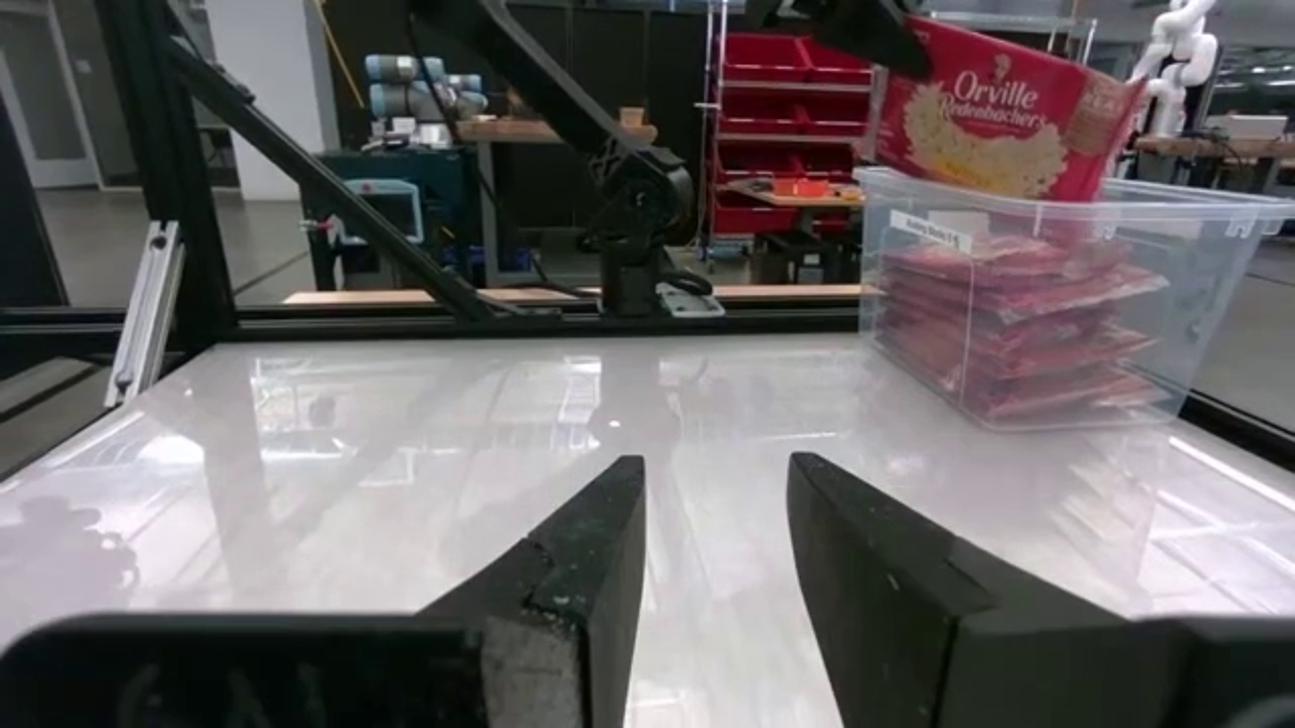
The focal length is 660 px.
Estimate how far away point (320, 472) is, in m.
0.356
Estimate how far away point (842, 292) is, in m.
0.686
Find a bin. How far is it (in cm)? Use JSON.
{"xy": [1049, 312], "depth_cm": 39.8}
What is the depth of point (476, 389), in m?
0.466
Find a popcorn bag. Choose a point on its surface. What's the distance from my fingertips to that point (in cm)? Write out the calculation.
Where the fingertips would meet: at (713, 477), depth: about 10.9 cm
Popcorn bag: at (1008, 128), depth: about 40.2 cm
Forward = object depth - fingertip depth = 40.2 - 10.9 = 29.3 cm
Right of the fingertips: about 21.2 cm
Down from the fingertips: about -16.6 cm
Distance = sqrt(forward^2 + right^2 + down^2) = sqrt(29.3^2 + 21.2^2 + (-16.6)^2) = 39.8 cm
